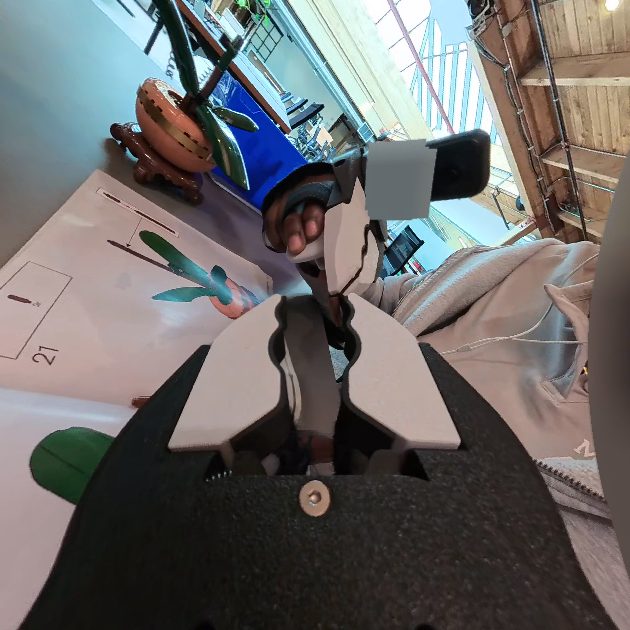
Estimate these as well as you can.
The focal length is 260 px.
Question: Is pixel (552,16) more than 2000 millimeters from where the picture was taken? Return a boolean.
Answer: True

Question: Which sits further from the lens, the open instruction booklet located at (102,317) or the part-built plant model located at (170,136)? Use a full sentence.
Answer: Ranking the part-built plant model located at (170,136) and the open instruction booklet located at (102,317) by depth, the farther comes out as the part-built plant model.

Question: What depth does the camera see pixel (281,349) at? Use a full sentence.
Answer: Pixel (281,349) has a depth from the camera of 105 millimeters.

Question: Along the viewing direction, how far away is pixel (36,220)? Use a full sentence.
Answer: The photo places pixel (36,220) at a depth of 152 millimeters.

Question: Which sits in front relative to the camera, pixel (155,315) or pixel (69,69)? Use a full sentence.
Answer: Depth-wise, of pixel (155,315) and pixel (69,69), the nearer is pixel (155,315).

Question: Are the camera and pixel (401,470) more than 40 millimeters apart? Return a boolean.
Answer: True

Question: Please tell me the depth of pixel (223,199) as seen from the camera. Use a full sentence.
Answer: The distance from the camera to pixel (223,199) is 375 millimeters.

